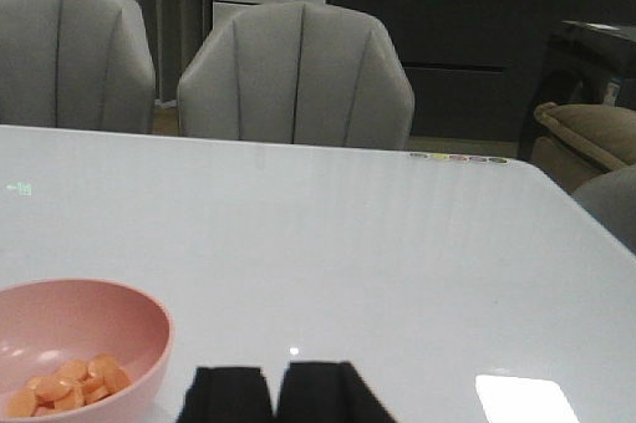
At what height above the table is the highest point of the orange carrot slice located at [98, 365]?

about 2.0cm

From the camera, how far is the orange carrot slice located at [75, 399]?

about 35.5cm

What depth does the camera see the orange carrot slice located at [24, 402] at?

about 35.7cm

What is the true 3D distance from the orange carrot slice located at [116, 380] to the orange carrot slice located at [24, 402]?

about 5.3cm

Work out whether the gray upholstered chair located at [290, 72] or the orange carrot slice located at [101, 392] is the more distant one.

the gray upholstered chair

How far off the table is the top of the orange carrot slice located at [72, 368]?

about 1.8cm

